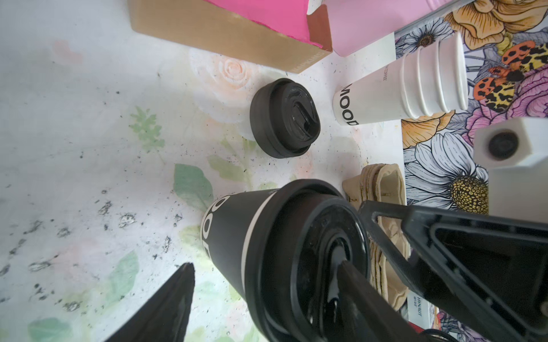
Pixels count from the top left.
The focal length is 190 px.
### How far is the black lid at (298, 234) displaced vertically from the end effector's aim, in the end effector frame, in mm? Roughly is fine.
Up: 24 millimeters.

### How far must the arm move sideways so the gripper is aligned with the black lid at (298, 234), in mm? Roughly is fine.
Right: 14 millimeters.

